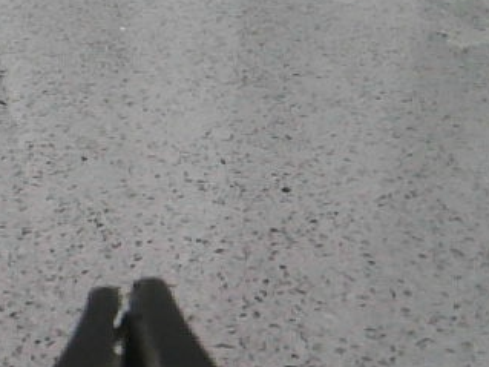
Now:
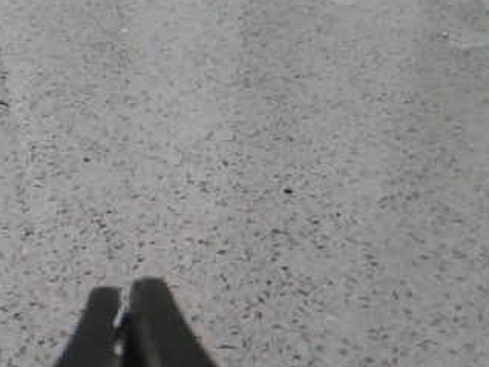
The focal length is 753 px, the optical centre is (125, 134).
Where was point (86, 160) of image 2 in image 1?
[83, 159]
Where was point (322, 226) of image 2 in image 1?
[320, 225]
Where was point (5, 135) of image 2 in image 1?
[2, 134]
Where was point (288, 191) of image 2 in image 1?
[286, 189]
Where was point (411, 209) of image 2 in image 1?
[409, 208]
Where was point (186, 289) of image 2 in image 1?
[183, 288]
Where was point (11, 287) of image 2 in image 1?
[7, 287]
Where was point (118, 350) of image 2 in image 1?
on the gripper
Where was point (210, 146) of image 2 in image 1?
[208, 145]
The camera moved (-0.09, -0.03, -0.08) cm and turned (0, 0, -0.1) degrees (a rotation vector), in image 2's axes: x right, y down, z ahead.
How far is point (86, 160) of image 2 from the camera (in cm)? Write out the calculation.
Match in image 1: (83, 159)
Lens distortion: small
With the camera's turn undone = (83, 159) rotated by (0, 0, 0.1) degrees = (83, 159)
Disparity in x = 83 - 86 = -3 px, too small to triangulate
Estimated depth: about 28.3 cm
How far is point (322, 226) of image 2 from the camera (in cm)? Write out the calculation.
Match in image 1: (320, 225)
Lens distortion: small
With the camera's turn undone = (320, 225) rotated by (0, 0, 0.1) degrees = (320, 225)
Disparity in x = 320 - 322 = -2 px, too small to triangulate
Estimated depth: about 25.0 cm
